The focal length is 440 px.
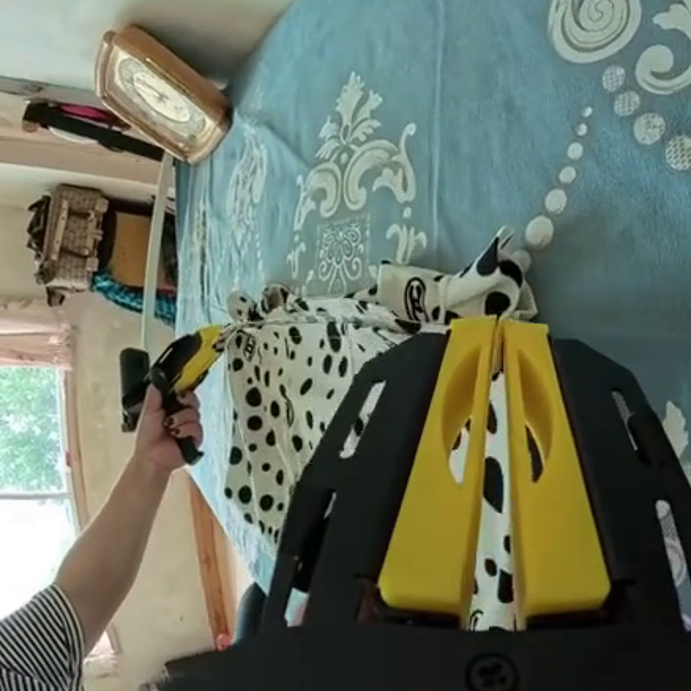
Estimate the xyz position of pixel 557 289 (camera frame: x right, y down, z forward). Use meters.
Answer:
(0.132, -0.036, 0.256)

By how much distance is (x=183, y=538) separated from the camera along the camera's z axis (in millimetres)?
4116

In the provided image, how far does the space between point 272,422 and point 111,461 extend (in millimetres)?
3771

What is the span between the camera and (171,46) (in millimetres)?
994

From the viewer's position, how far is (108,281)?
286.2 cm

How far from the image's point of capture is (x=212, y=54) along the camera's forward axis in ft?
3.35

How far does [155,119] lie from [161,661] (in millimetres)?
4897

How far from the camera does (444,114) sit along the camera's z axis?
36.5cm

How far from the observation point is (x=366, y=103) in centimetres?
48.5

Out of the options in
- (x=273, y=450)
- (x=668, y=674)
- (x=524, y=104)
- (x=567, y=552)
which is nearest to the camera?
(x=668, y=674)

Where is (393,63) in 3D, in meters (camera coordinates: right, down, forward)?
(0.034, -0.310, 0.439)

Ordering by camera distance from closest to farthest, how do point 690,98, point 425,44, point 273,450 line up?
point 690,98
point 425,44
point 273,450

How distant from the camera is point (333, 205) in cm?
54.3

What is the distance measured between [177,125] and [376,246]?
111.9 cm

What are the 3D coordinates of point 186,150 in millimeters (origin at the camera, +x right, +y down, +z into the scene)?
(-543, -605, 1362)

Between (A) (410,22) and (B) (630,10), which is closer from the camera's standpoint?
(B) (630,10)

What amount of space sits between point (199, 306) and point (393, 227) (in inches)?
35.48

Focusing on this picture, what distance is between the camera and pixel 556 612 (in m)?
0.05

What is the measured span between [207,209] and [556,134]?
1.10m

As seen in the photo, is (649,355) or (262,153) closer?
(649,355)

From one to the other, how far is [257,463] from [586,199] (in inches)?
24.70

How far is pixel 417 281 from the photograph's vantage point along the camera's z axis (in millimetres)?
359

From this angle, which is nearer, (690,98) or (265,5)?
(690,98)
